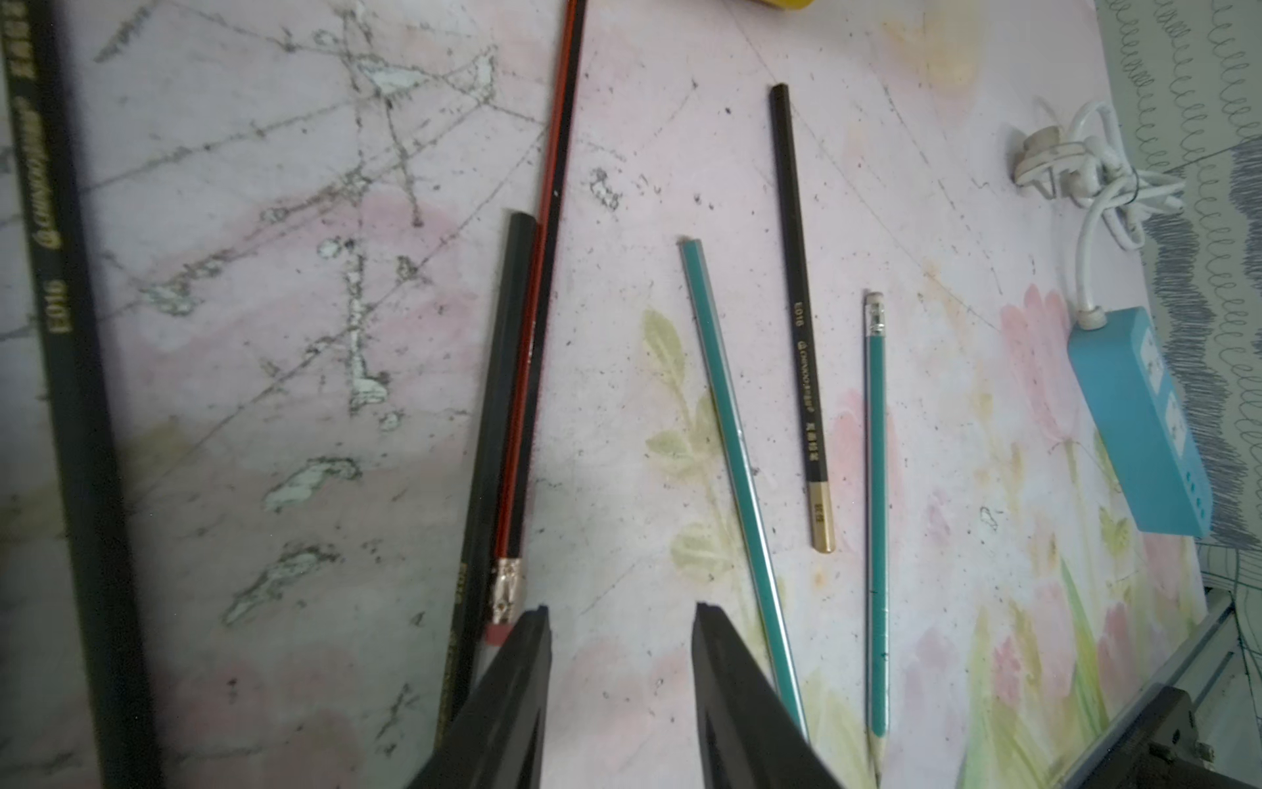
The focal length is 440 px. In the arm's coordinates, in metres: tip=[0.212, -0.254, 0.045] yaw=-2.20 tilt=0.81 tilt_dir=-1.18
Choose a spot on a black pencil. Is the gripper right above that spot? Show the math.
Black pencil: pixel (493, 409)
Spot straight below the gripper: (567, 599)
Gap right in the picture ≈ -0.024 m
Gap up in the picture ≈ 0.048 m
Picture right, in the arm's axes = (cos(yaw), sin(yaw)) = (cos(-2.20), sin(-2.20)) = (-0.589, -0.808)
Picture up, in the arm's axes = (-sin(yaw), cos(yaw)) = (0.808, -0.589)
Move = gap right × picture right + gap up × picture up = -0.024 × (-0.589, -0.808) + 0.048 × (0.808, -0.589) = (0.053, -0.009) m
Target = tip + move = (0.212, -0.254) + (0.053, -0.009) = (0.265, -0.263) m
Length of the move = √(0.053² + (-0.009)²) = 0.054 m
Lined up (within 0.02 m)? 0.054 ≥ 0.02, so no
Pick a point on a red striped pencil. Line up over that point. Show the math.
Red striped pencil: pixel (539, 342)
Spot straight below the gripper: (567, 599)
Gap right in the picture ≈ -0.012 m
Gap up in the picture ≈ 0.067 m
Picture right, in the arm's axes = (cos(yaw), sin(yaw)) = (cos(-2.20), sin(-2.20)) = (-0.589, -0.808)
Picture up, in the arm's axes = (-sin(yaw), cos(yaw)) = (0.808, -0.589)
Move = gap right × picture right + gap up × picture up = -0.012 × (-0.589, -0.808) + 0.067 × (0.808, -0.589) = (0.061, -0.030) m
Target = tip + move = (0.212, -0.254) + (0.061, -0.030) = (0.273, -0.284) m
Length of the move = √(0.061² + (-0.030)²) = 0.068 m
Already lined up (within 0.02 m)? 0.068 ≥ 0.02, so no
